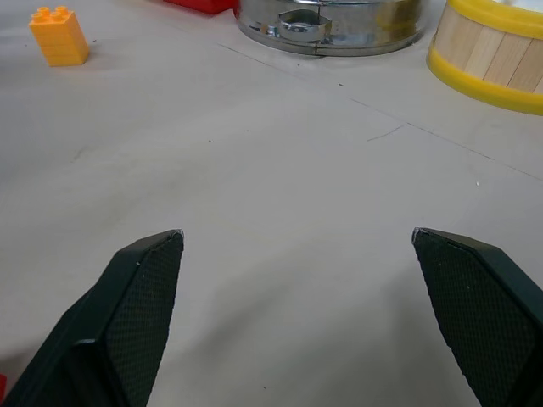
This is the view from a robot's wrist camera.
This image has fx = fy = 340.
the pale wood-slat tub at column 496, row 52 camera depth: 11.0 inches
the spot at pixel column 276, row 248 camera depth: 6.6 inches
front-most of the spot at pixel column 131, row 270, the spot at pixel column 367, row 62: The spot at pixel column 131, row 270
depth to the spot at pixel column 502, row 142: 9.7 inches
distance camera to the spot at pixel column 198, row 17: 17.1 inches
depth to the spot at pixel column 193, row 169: 8.5 inches
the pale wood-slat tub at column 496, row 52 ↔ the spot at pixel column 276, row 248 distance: 10.4 inches
